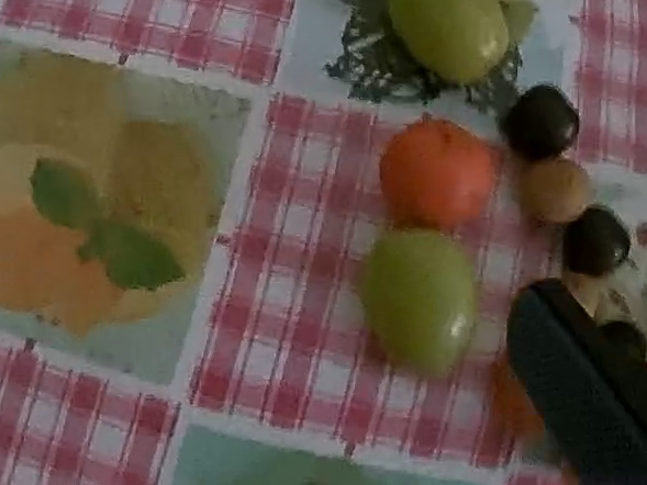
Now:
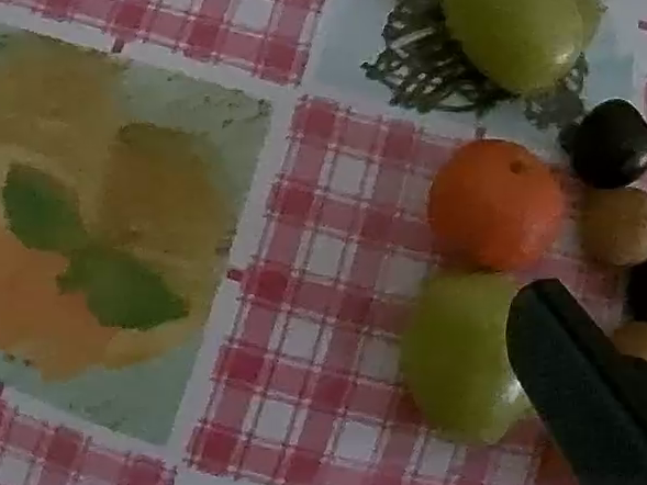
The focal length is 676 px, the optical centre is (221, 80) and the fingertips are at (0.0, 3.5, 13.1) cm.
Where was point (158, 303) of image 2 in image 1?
[161, 267]
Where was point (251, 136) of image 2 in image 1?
[233, 127]
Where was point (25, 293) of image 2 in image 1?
[51, 263]
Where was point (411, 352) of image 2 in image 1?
[373, 300]
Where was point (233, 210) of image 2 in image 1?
[220, 187]
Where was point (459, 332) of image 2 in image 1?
[412, 282]
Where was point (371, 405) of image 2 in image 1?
[342, 346]
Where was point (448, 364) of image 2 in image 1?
[406, 309]
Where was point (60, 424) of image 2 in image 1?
[82, 371]
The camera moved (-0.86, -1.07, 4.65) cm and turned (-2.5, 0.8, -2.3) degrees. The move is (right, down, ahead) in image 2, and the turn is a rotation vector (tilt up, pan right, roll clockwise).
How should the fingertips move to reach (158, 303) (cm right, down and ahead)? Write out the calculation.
Match in image 1: (161, 267)
Lens distortion: small
Corrected for the turn = (161, 267) rotated by (2.5, -0.8, 2.3) degrees = (145, 233)
Shift in y = 233 − 303 = -70 px
Pixels from centre = 233 − 80 = 153 px
Depth = (focal length × move down − pixels from centre × move ahead) / shift = (676 × (-1.07) − 153 × 4.65) / (-70) = (-723.32 − 711.45) / (-70) = -1434.77 / (-70) = 20.5 cm
Right of the camera ≈ -2.0 cm
Down from the camera ≈ 7.0 cm
From the fingertips = (right, down, depth) − fingertips = (-2.0, 7.0, 20.5) − (0.0, 3.5, 13.1) = (-2.0, 3.5, 7.4) cm
Would the fingertips close on that exact spot? no
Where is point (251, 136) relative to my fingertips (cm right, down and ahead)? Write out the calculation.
Match in image 1: (233, 127)
Lens distortion: small
Corrected for the turn = (233, 127) rotated by (2.5, -0.8, 2.3) degrees = (222, 98)
Shift in y = 98 − 136 = -38 px
Pixels from centre = 98 − 80 = 18 px
Depth = (focal length × move down − pixels from centre × move ahead) / shift = (676 × (-1.07) − 18 × 4.65) / (-38) = (-723.32 − 83.7) / (-38) = -807.02 / (-38) = 21.2 cm
Right of the camera = (x − centre x) × depth / focal length = (251 − 221) × 21.2 / 676 = 0.9 cm
Down from the camera = (y − centre y) × depth / focal length = (136 − 80) × 21.2 / 676 = 1.8 cm
From the fingertips = (right, down, depth) − fingertips = (0.9, 1.8, 21.2) − (0.0, 3.5, 13.1) = (0.9, -1.7, 8.1) cm
Would the fingertips close on that exact spot? no
